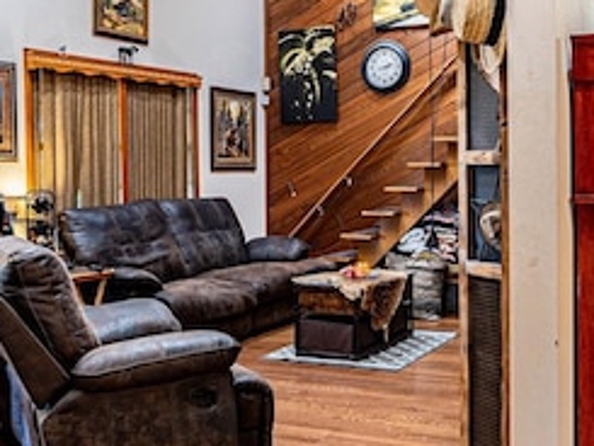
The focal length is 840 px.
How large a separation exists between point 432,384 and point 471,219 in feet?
6.50

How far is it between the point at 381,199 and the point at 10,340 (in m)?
5.30

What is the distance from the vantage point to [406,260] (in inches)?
276

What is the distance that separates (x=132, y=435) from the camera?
292 centimetres

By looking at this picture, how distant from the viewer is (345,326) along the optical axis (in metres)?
5.27

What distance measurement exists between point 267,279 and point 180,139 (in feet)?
5.47

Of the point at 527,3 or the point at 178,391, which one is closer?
the point at 527,3

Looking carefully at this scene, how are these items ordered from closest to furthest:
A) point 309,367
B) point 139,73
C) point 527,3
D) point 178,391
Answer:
point 527,3 < point 178,391 < point 309,367 < point 139,73

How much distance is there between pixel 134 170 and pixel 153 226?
24.1 inches

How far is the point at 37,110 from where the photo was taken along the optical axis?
5899 millimetres

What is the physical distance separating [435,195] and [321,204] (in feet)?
4.46

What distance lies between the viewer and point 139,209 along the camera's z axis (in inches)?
255

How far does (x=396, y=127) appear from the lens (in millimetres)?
7608

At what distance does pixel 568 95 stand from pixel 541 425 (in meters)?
0.81

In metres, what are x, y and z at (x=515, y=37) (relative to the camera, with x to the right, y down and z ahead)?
(0.52, -0.44, 1.95)

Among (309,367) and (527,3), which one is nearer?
(527,3)

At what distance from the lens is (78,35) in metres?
6.20

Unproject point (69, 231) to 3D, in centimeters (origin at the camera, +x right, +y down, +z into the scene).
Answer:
(-151, 5, 588)

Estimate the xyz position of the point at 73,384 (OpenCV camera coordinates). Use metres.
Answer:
(-0.72, 0.53, 2.90)

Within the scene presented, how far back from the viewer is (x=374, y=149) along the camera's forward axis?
25.2 feet

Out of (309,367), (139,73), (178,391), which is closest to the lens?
(178,391)

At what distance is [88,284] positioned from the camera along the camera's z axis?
5756mm
